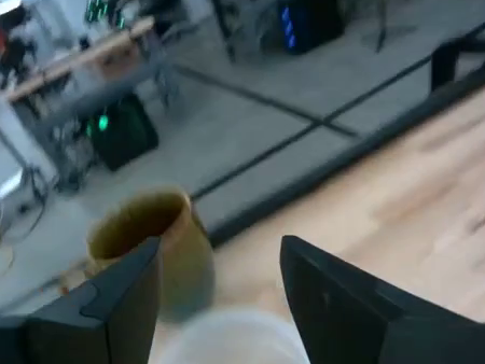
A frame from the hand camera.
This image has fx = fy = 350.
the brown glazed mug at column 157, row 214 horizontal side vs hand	Left
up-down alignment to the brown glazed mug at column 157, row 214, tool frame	8 centimeters down
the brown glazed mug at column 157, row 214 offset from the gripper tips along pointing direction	22 centimeters
